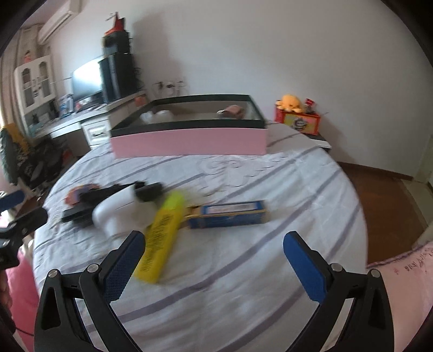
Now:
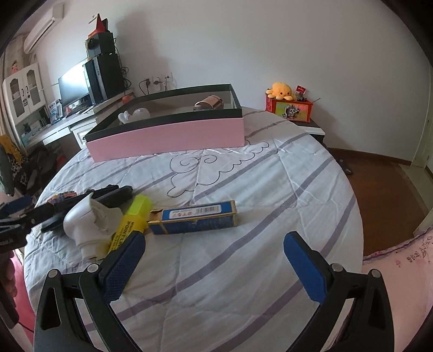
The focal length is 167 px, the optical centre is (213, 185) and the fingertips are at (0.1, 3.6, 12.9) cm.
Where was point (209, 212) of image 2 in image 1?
[244, 208]
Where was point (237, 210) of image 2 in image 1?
[267, 208]
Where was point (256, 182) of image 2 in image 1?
[279, 186]
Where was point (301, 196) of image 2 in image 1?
[316, 200]
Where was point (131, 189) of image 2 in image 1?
[162, 186]
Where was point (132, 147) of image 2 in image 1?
[157, 147]
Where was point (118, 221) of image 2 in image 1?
[153, 214]
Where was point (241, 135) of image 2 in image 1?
[263, 145]
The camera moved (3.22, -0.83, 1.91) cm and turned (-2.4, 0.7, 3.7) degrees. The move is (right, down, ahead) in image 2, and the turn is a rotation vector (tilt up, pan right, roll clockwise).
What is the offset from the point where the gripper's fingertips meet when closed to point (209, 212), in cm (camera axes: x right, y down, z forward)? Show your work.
Same point in image 1: (244, 208)
Lens distortion: small
With the camera's turn undone = (244, 208) rotated by (2.4, -0.7, -3.7) degrees = (243, 199)
Shift in x = 243 - 209 = 34 px
Pixels from centre = 243 - 213 = 30 px
Depth = (focal length · move right - pixels from centre · move ahead) / shift = (167 · 3.22 - 30 · 1.91) / 34 = (537.74 - 57.3) / 34 = 480.44 / 34 = 14.1 cm
Right of the camera = (x - centre x) · depth / focal length = (209 - 213) · 14.1 / 167 = -0.3 cm
Down from the camera = (y - centre y) · depth / focal length = (212 - 185) · 14.1 / 167 = 2.3 cm
From the fingertips = (right, down, depth) - fingertips = (-0.3, 2.3, 14.1) - (0.1, 3.6, 12.9) = (-0.4, -1.3, 1.2) cm
Between the fingers? maybe
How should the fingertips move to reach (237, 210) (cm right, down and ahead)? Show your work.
Same point in image 1: (267, 208)
Lens distortion: small
With the camera's turn undone = (267, 208) rotated by (2.4, -0.7, -3.7) degrees = (266, 197)
Shift in x = 266 - 237 = 29 px
Pixels from centre = 266 - 213 = 53 px
Depth = (focal length · move right - pixels from centre · move ahead) / shift = (167 · 3.22 - 53 · 1.91) / 29 = (537.74 - 101.23) / 29 = 436.51 / 29 = 15.1 cm
Right of the camera = (x - centre x) · depth / focal length = (237 - 213) · 15.1 / 167 = 2.2 cm
Down from the camera = (y - centre y) · depth / focal length = (210 - 185) · 15.1 / 167 = 2.3 cm
From the fingertips = (right, down, depth) - fingertips = (2.2, 2.3, 15.1) - (0.1, 3.6, 12.9) = (2.1, -1.3, 2.2) cm
Between the fingers? no
